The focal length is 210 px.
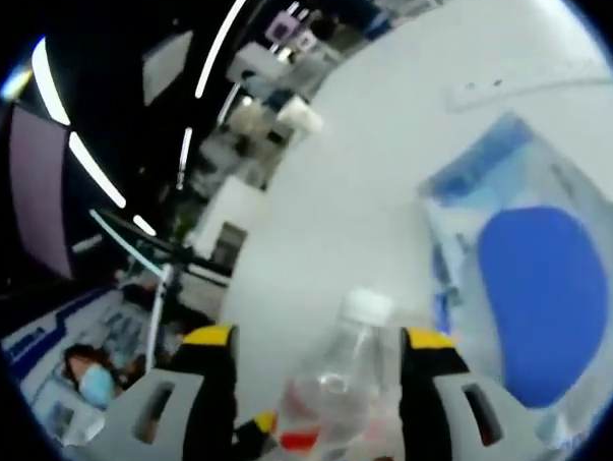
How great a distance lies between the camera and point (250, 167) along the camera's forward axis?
2.388m

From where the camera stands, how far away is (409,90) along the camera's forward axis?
0.228 meters

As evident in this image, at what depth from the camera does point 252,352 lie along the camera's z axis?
0.831ft

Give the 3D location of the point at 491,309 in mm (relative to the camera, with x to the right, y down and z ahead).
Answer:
(92, 40, 73)

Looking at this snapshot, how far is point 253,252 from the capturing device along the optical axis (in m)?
0.409

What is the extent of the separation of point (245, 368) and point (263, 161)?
14.785ft

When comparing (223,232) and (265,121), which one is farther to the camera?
(265,121)

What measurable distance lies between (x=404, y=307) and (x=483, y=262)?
0.062 meters

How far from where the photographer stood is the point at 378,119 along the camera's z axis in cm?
25.7

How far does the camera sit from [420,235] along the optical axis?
0.142m

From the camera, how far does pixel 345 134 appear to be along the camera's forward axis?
31.9cm

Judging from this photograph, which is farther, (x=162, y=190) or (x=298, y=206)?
(x=162, y=190)

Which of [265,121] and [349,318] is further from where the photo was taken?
[265,121]

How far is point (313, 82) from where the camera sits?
7.093 ft

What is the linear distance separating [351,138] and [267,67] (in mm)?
5206

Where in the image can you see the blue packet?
(539,300)

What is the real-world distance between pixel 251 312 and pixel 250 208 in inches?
65.73

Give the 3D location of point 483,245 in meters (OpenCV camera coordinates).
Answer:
(0.096, 0.008, 0.088)
